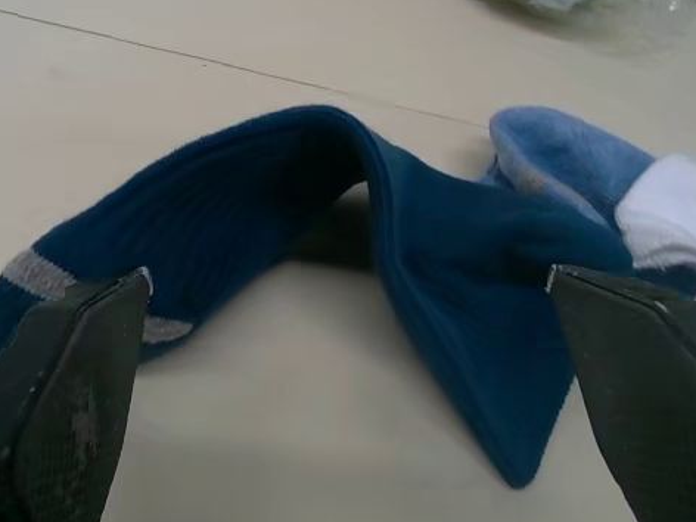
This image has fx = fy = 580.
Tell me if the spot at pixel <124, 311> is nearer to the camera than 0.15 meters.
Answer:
yep
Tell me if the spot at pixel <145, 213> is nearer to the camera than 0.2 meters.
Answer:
yep
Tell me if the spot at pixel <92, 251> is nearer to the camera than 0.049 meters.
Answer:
nope
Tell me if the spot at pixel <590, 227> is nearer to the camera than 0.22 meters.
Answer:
yep
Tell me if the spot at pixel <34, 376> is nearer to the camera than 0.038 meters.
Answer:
nope
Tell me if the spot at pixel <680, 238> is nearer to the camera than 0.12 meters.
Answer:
nope
